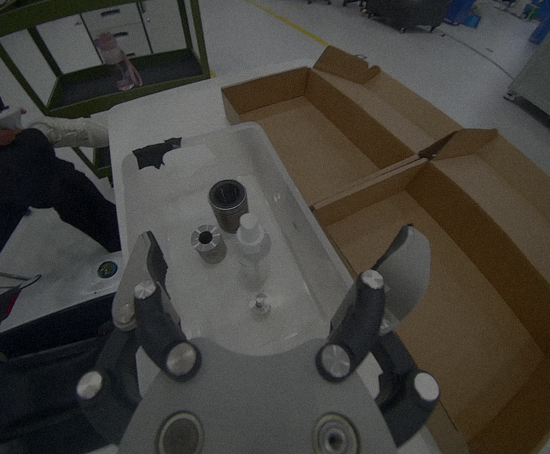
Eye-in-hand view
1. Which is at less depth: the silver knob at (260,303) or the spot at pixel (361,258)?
The silver knob at (260,303), by the look of it.
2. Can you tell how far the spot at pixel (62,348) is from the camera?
Somewhere near 19.6 inches.
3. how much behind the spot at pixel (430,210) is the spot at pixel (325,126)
Something like 4.5 inches.
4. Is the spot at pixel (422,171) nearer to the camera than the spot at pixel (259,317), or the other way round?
The spot at pixel (259,317) is closer to the camera.
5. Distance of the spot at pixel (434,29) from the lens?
Around 99.9 inches.
